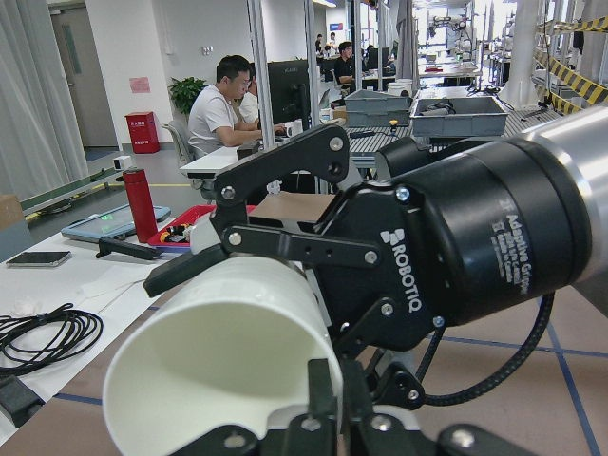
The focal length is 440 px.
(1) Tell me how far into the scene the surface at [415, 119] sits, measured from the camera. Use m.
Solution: 1.957 m
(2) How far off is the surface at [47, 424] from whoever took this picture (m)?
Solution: 0.594 m
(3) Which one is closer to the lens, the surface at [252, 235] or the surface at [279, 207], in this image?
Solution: the surface at [252, 235]
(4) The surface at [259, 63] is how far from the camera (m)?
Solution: 1.297 m
